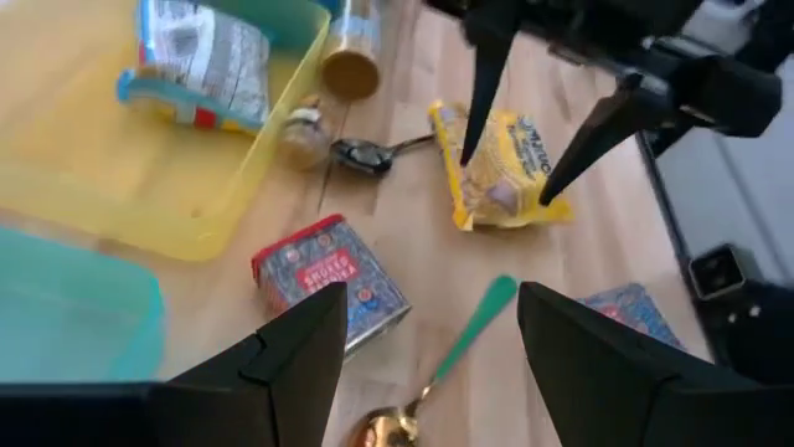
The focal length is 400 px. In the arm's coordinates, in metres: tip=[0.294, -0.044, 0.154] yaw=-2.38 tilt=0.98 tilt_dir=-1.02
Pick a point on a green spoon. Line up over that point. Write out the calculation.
Green spoon: at (387, 428)
Where the gripper would land: (337, 410)
Gap right in the image: about 0.029 m
Gap up in the image: about -0.010 m
Image right, in the arm's axes = (cos(yaw), sin(yaw)) = (cos(-2.38), sin(-2.38)) = (-0.724, -0.690)
Image up, in the arm's axes = (-sin(yaw), cos(yaw)) = (0.690, -0.724)
Move = gap right * image right + gap up * image up = 0.029 * (-0.724, -0.690) + (-0.010) * (0.690, -0.724) = (-0.028, -0.013) m
Goal = tip + move = (0.294, -0.044) + (-0.028, -0.013) = (0.266, -0.057) m
Distance to move = sqrt((-0.028)^2 + (-0.013)^2) = 0.031 m
Lined up before the move (within 0.02 m)? 0.031 >= 0.02, so no
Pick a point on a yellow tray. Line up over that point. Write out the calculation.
Yellow tray: at (144, 180)
Where the gripper would land: (337, 410)
Gap right in the image: about -0.156 m
Gap up in the image: about 0.149 m
Image right, in the arm's axes = (cos(yaw), sin(yaw)) = (cos(-2.38), sin(-2.38)) = (-0.724, -0.690)
Image up, in the arm's axes = (-sin(yaw), cos(yaw)) = (0.690, -0.724)
Move = gap right * image right + gap up * image up = -0.156 * (-0.724, -0.690) + 0.149 * (0.690, -0.724) = (0.216, 0.000) m
Goal = tip + move = (0.294, -0.044) + (0.216, 0.000) = (0.510, -0.044) m
Distance to move = sqrt(0.216^2 + 0.000^2) = 0.216 m
Lined up before the move (within 0.02 m)? 0.216 >= 0.02, so no
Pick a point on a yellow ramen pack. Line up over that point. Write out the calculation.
Yellow ramen pack: at (498, 186)
Where the gripper would land: (337, 410)
Gap right in the image: about 0.115 m
Gap up in the image: about 0.174 m
Image right, in the arm's axes = (cos(yaw), sin(yaw)) = (cos(-2.38), sin(-2.38)) = (-0.724, -0.690)
Image up, in the arm's axes = (-sin(yaw), cos(yaw)) = (0.690, -0.724)
Move = gap right * image right + gap up * image up = 0.115 * (-0.724, -0.690) + 0.174 * (0.690, -0.724) = (0.037, -0.205) m
Goal = tip + move = (0.294, -0.044) + (0.037, -0.205) = (0.331, -0.249) m
Distance to move = sqrt(0.037^2 + (-0.205)^2) = 0.208 m
Lined up before the move (within 0.02 m)? 0.208 >= 0.02, so no
